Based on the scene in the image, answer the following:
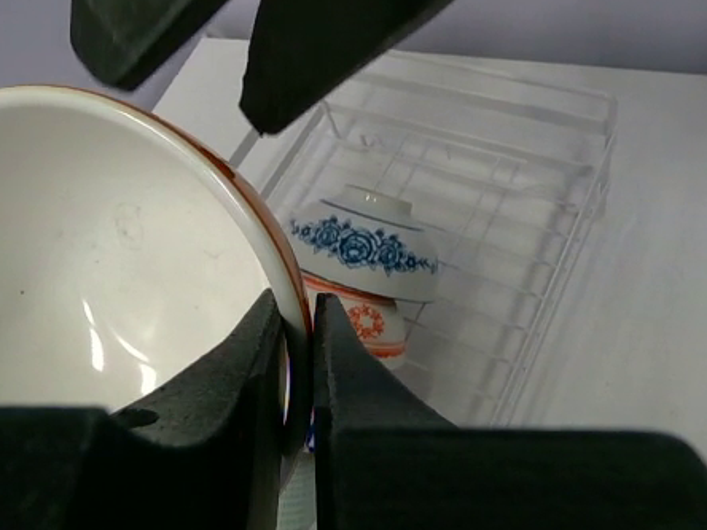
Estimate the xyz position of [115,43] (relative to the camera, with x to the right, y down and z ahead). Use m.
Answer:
(-0.039, -0.036, 0.098)

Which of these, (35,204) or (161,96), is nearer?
(35,204)

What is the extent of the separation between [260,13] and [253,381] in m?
0.135

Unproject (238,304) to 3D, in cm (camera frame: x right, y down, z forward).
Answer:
(-3.0, 1.0, 16.2)

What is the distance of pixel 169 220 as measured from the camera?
16.0 centimetres

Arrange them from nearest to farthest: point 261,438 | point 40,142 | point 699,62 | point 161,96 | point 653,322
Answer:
point 261,438, point 40,142, point 653,322, point 699,62, point 161,96

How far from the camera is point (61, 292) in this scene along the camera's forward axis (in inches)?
6.64

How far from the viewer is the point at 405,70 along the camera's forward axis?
2.086ft

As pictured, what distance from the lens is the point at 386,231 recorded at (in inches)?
15.37

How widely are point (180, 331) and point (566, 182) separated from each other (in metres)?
0.427

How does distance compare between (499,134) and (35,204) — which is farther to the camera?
(499,134)

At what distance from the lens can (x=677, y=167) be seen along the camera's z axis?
1.644ft

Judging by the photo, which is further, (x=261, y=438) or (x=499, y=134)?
(x=499, y=134)

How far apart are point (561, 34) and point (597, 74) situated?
0.177 feet

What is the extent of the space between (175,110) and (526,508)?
729 mm

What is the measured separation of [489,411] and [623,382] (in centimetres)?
9.2

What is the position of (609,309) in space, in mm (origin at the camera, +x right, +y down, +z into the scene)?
(185, 32, 461)

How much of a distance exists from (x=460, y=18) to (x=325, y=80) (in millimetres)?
482

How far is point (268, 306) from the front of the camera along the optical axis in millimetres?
129

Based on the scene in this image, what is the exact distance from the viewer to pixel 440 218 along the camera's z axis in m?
0.537

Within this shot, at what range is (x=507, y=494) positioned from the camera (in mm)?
32

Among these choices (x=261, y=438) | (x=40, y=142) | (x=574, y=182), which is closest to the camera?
(x=261, y=438)

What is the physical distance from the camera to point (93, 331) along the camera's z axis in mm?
172
